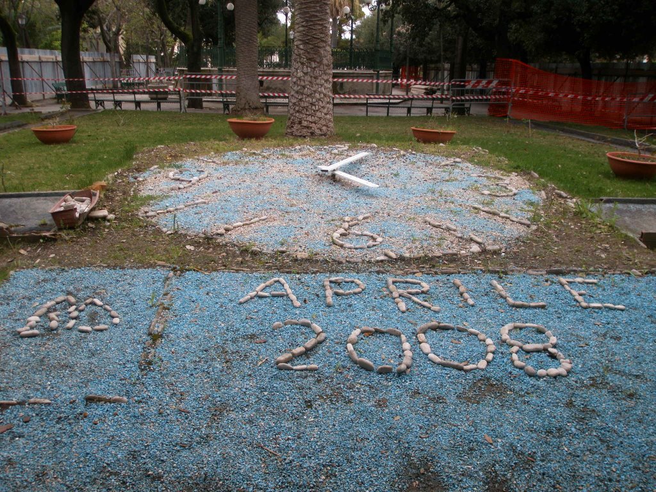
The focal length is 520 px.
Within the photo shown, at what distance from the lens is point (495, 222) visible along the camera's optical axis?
6.34 meters

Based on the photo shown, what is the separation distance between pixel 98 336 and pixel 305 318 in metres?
1.51

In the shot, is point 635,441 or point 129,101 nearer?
point 635,441

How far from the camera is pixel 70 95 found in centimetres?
1977

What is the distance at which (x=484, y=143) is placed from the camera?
12.8m

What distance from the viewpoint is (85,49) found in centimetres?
5256

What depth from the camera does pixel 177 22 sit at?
107 feet

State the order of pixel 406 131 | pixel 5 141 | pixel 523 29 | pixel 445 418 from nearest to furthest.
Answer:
pixel 445 418 < pixel 5 141 < pixel 406 131 < pixel 523 29

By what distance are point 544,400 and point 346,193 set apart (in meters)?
4.58

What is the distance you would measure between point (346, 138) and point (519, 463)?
10.4 m

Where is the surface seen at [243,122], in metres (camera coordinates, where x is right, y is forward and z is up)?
(-1.80, 11.02, 2.63)

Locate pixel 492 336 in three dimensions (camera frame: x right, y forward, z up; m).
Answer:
(1.22, 3.83, -0.67)

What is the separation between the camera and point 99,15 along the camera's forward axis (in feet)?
105

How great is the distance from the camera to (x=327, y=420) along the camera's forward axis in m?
2.93

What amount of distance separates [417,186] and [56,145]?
800 cm

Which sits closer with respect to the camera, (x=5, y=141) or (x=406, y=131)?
(x=5, y=141)

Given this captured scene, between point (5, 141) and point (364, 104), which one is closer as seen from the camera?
point (5, 141)

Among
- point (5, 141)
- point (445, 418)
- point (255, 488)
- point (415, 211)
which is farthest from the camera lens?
point (5, 141)

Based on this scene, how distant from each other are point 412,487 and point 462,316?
184 centimetres

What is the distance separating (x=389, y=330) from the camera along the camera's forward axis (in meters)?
3.84

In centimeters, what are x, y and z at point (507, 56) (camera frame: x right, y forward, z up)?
(711, 2045, 752)

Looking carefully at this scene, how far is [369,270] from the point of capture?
4.99 meters

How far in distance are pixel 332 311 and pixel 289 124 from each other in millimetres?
8702
